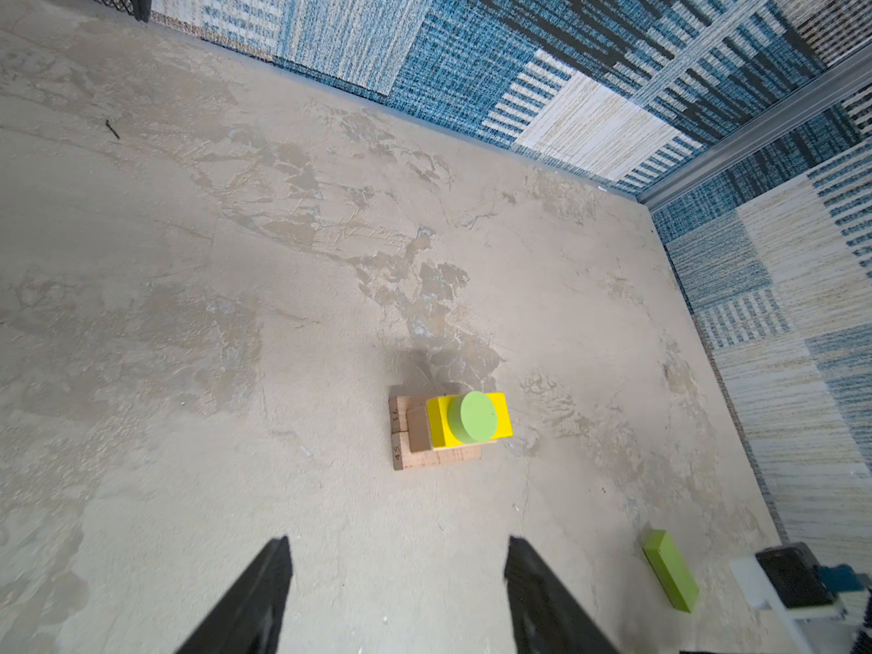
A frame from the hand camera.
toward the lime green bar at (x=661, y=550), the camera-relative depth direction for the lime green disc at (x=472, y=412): farther
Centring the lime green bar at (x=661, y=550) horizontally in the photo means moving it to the left.
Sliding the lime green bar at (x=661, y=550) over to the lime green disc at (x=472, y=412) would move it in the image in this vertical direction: up.
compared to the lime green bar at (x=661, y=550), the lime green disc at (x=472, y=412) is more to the left in this shot.
